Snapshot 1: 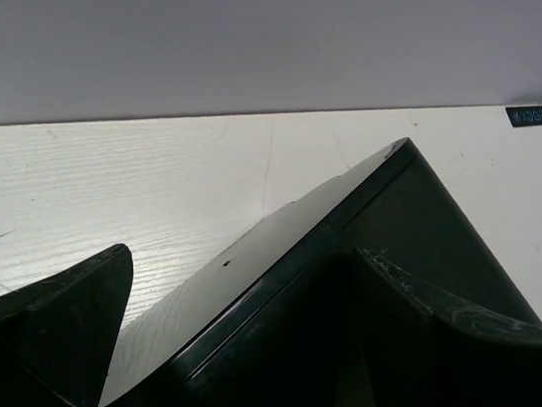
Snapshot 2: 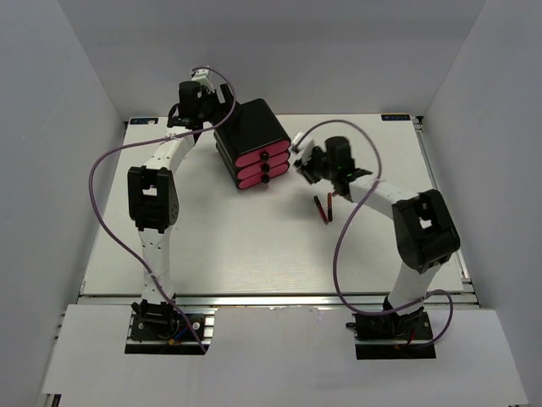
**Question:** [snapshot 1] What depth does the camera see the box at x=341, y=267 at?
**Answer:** The box at x=341, y=267 sits about 14.7cm away.

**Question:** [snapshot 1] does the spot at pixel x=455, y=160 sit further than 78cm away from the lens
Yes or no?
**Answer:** No.

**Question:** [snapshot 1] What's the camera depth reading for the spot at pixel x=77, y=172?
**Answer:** Looks like 29.2cm.

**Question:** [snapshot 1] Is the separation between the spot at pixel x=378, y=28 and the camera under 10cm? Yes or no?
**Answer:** No.

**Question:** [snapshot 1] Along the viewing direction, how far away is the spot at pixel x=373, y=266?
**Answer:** Estimated at 12.1cm.

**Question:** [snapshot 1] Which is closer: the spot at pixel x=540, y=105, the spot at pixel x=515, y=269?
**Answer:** It looks like the spot at pixel x=515, y=269 is nearer.

